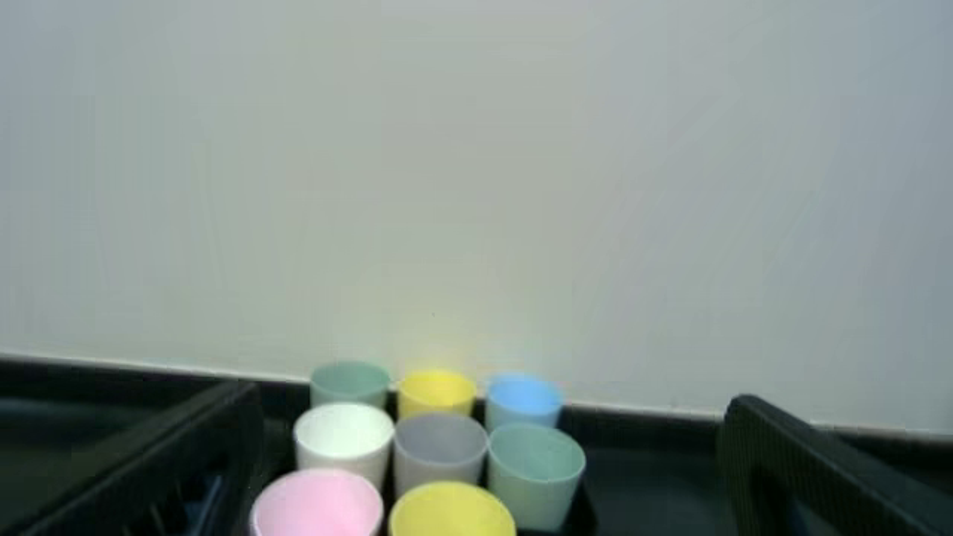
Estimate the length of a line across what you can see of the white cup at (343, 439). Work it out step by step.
True size ≈ 7.9 cm
Edges: (295, 426), (389, 451)
Apparent size = √((389 - 295)² + (451 - 426)²) = 97 px
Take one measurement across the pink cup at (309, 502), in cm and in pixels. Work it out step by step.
True size ≈ 7.7 cm
Edges: (255, 502), (381, 502)
Apparent size = 381 - 255 = 126 px
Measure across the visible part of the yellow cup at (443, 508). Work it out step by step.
True size ≈ 7.6 cm
Edges: (395, 508), (505, 508)
Apparent size = 505 - 395 = 110 px
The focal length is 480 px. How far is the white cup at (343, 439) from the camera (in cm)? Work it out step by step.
Distance = focal length × true size / apparent size = 480 × 7.9 / 97 = 39.1 cm
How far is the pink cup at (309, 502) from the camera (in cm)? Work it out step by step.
Distance = focal length × true size / apparent size = 480 × 7.7 / 126 = 29.3 cm
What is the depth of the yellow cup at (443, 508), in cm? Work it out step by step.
Distance = focal length × true size / apparent size = 480 × 7.6 / 110 = 33.2 cm
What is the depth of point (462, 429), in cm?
42.3
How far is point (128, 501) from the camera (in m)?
0.062
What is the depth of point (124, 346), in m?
0.534
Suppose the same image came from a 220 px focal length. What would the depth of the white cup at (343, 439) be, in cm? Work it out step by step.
Distance = focal length × true size / apparent size = 220 × 7.9 / 97 = 17.9 cm
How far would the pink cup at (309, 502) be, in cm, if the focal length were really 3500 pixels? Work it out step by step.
Distance = focal length × true size / apparent size = 3500 × 7.7 / 126 = 213.9 cm
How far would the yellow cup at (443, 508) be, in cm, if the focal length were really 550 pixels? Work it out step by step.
Distance = focal length × true size / apparent size = 550 × 7.6 / 110 = 38.0 cm
